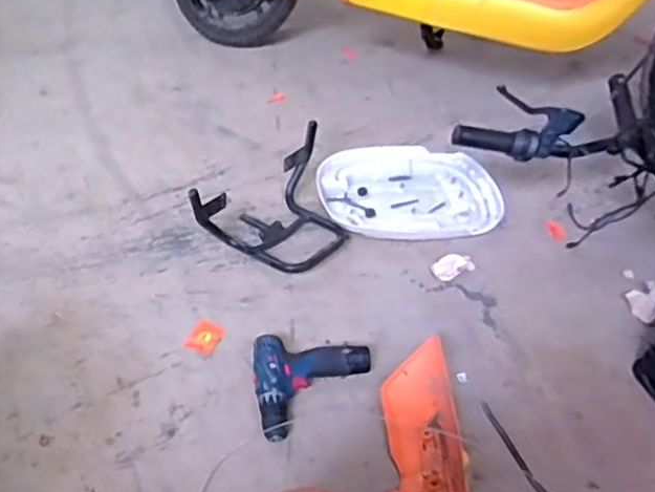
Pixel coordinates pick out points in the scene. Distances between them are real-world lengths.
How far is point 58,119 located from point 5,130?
0.13 m

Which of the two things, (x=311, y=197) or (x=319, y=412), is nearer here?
(x=319, y=412)

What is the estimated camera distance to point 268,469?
2.954 ft

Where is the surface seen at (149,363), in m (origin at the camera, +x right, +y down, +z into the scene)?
(-0.299, 0.196, 0.998)

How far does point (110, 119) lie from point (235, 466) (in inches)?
36.87

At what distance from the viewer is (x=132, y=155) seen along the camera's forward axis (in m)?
1.39

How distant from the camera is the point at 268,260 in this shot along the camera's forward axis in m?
1.19

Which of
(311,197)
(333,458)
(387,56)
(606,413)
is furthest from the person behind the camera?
(387,56)

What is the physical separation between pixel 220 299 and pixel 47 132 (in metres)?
0.66

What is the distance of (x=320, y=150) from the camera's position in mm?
1465

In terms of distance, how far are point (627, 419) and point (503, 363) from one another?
7.57 inches

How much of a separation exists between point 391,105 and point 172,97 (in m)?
0.54

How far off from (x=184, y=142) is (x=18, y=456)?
840mm

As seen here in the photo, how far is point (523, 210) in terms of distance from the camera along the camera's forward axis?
1408 millimetres

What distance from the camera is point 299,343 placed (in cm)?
108.7

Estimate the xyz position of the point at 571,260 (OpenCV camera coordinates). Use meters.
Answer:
(0.434, 0.039, 1.317)

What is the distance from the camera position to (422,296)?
1.21 meters

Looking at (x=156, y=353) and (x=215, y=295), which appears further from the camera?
(x=215, y=295)

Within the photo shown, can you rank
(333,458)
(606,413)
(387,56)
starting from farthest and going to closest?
(387,56)
(606,413)
(333,458)

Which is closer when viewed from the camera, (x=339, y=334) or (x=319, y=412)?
(x=319, y=412)

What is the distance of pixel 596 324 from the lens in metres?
1.21

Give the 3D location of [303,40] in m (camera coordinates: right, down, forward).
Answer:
(-0.088, -0.553, 1.838)

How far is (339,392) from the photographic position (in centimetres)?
102.1
